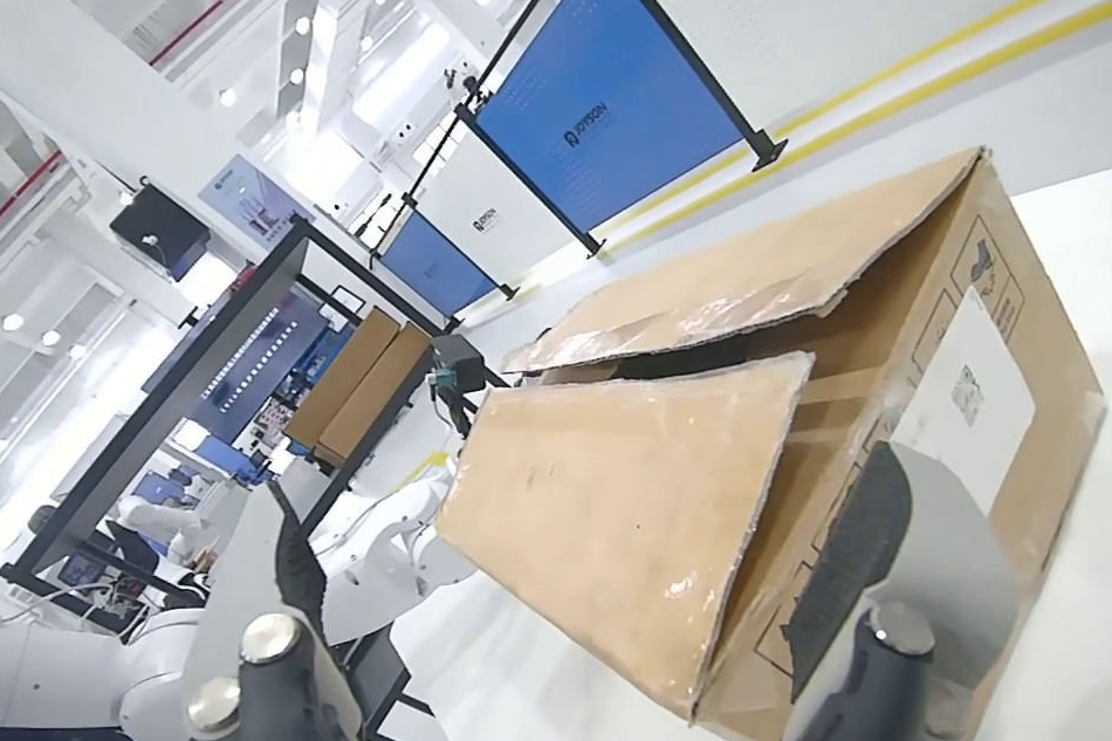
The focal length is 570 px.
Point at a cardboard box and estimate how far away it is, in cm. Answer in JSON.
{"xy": [654, 494], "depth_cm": 23.3}
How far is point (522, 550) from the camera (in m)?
0.298
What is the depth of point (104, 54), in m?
3.311
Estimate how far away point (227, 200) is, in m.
3.690
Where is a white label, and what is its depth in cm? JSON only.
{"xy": [967, 417], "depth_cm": 22.1}
